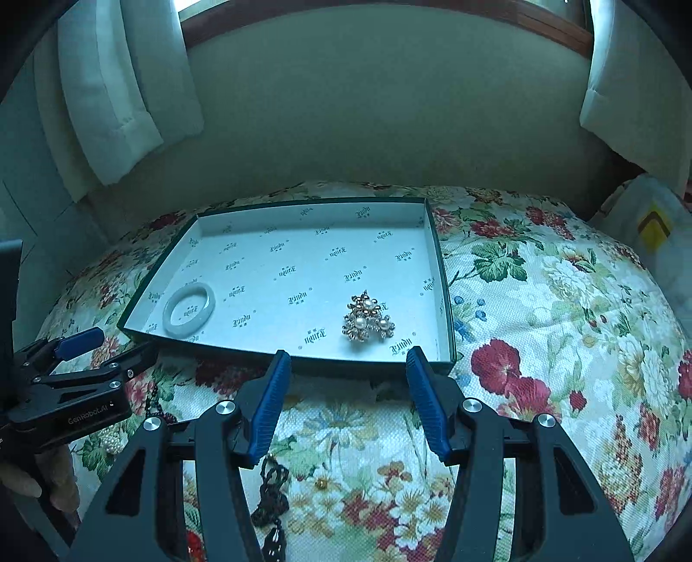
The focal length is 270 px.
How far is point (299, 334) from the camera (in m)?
0.225
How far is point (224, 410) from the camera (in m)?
0.072
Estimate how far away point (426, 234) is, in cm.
29.3
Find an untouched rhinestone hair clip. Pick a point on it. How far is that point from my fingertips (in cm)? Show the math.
Where the fingertips would meet: pixel (351, 362), depth ≈ 12.9 cm
Untouched rhinestone hair clip: pixel (366, 319), depth ≈ 21.1 cm
Forward = object depth - fingertip depth = 21.1 - 12.9 = 8.2 cm
Right of the fingertips ≈ 1.3 cm
Down from the fingertips ≈ -1.3 cm
Total distance = sqrt(forward^2 + right^2 + down^2) = sqrt(8.2^2 + 1.3^2 + (-1.3)^2) = 8.4 cm
